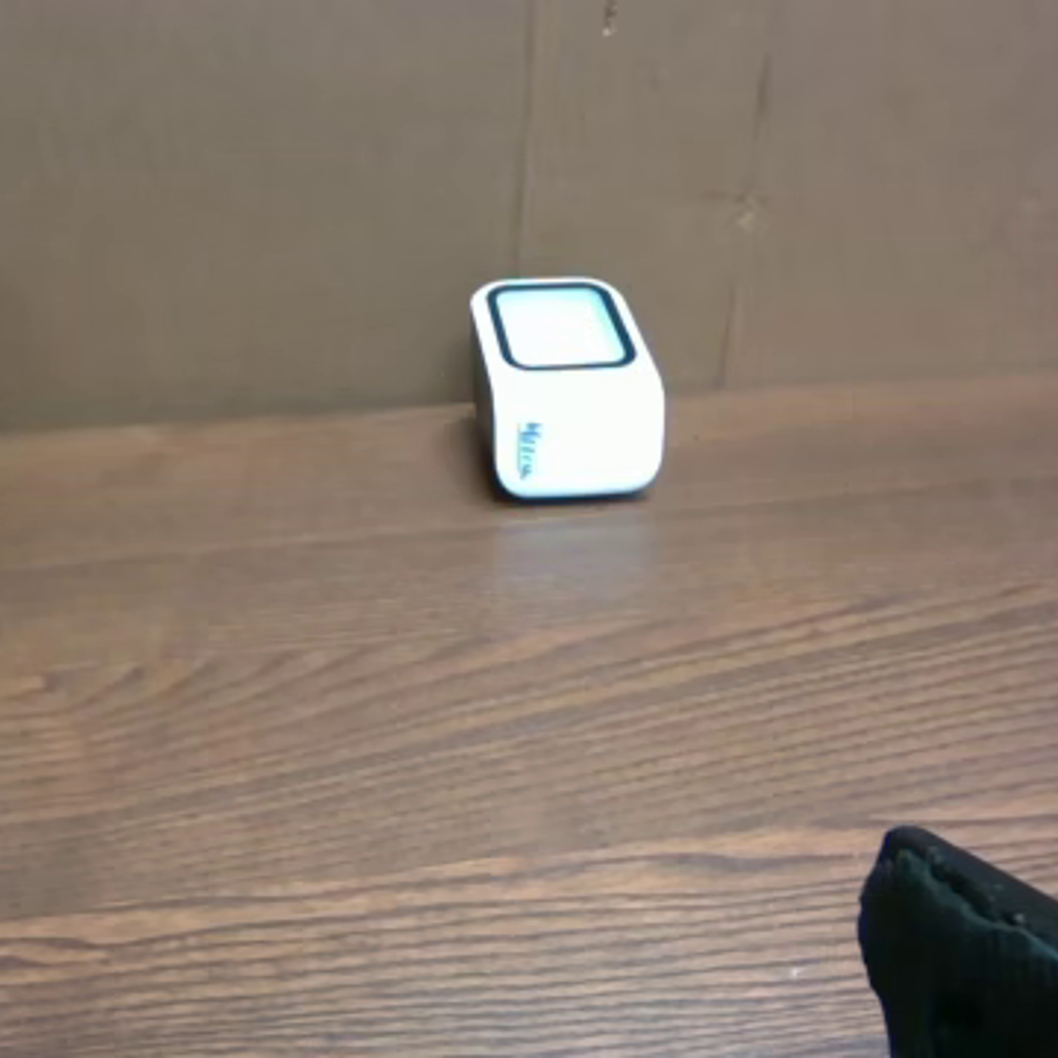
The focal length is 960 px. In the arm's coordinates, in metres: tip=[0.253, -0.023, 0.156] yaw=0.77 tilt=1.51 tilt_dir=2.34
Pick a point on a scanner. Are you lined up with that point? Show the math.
Scanner: pixel (568, 389)
Where the gripper would land, going straight down: below the picture
Gap right in the picture ≈ 0.083 m
Gap up in the picture ≈ 0.394 m
Picture right, in the arm's axes = (cos(yaw), sin(yaw)) = (cos(0.77), sin(0.77)) = (0.718, 0.696)
Picture up, in the arm's axes = (-sin(yaw), cos(yaw)) = (-0.696, 0.718)
Move = gap right * picture right + gap up * picture up = 0.083 * (0.718, 0.696) + 0.394 * (-0.696, 0.718) = (-0.215, 0.341) m
Goal = tip + move = (0.253, -0.023) + (-0.215, 0.341) = (0.038, 0.318) m
Length of the move = sqrt((-0.215)^2 + 0.341^2) = 0.403 m
Lined up (within 0.02 m)? 0.403 >= 0.02, so no
